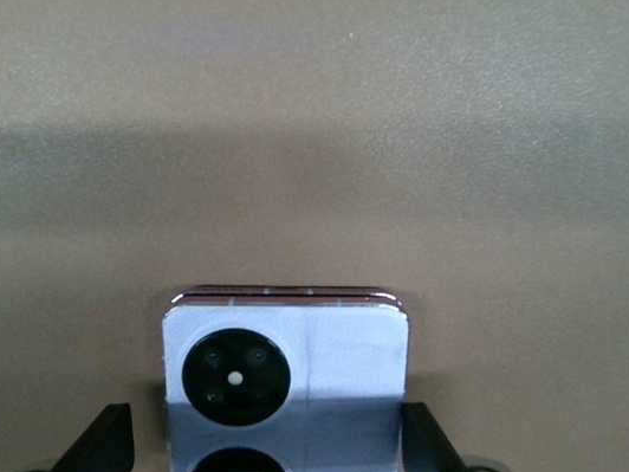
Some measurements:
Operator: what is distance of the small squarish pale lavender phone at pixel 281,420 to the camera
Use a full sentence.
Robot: Seen from the camera, the small squarish pale lavender phone at pixel 281,420 lies at a depth of 13.6 cm.
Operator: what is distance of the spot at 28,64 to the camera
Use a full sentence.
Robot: Seen from the camera, the spot at 28,64 lies at a depth of 12.7 cm.
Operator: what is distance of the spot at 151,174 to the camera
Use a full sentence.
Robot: Seen from the camera, the spot at 151,174 lies at a depth of 13.5 cm.
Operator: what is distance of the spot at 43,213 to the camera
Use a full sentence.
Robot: Seen from the camera, the spot at 43,213 lies at a depth of 13.6 cm.
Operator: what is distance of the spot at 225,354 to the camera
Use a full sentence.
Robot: Seen from the camera, the spot at 225,354 lies at a depth of 12.9 cm.
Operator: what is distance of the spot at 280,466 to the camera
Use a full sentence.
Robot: Seen from the camera, the spot at 280,466 lies at a depth of 13.8 cm.
